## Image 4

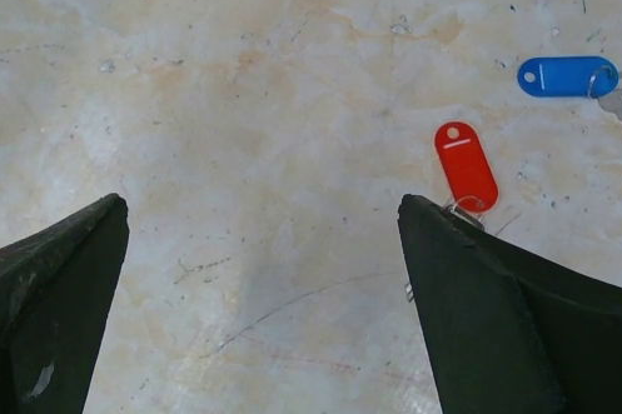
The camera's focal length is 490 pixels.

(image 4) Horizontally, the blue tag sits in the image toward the right.
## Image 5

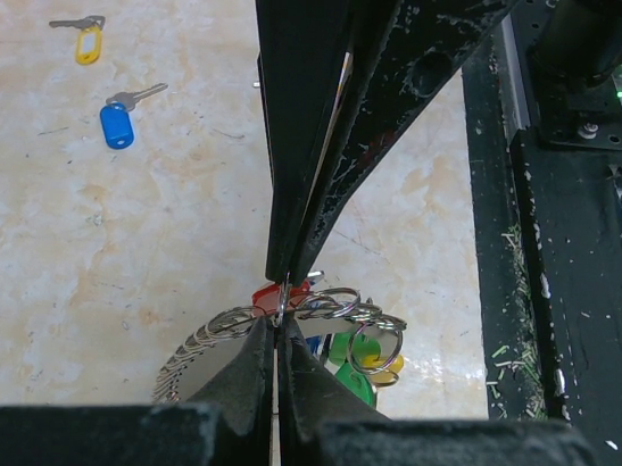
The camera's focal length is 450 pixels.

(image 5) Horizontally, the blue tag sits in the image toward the left.
